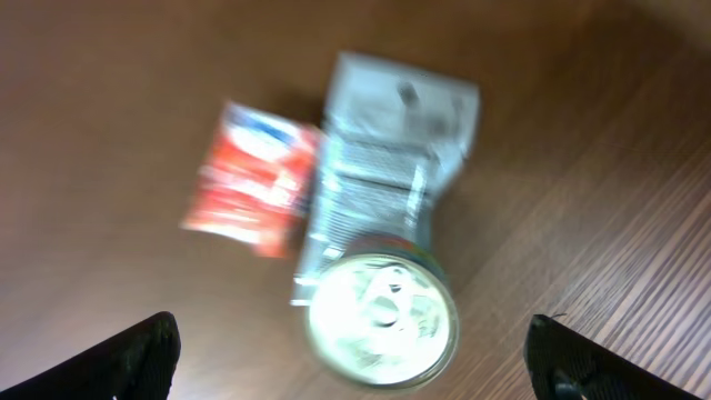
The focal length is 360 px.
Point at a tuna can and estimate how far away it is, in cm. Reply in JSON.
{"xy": [381, 311], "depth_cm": 17.8}
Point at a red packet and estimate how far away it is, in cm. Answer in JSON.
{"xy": [258, 168], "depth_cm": 19.2}
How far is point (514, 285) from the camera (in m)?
0.215
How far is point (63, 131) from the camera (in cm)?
23.4
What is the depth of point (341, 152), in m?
0.207
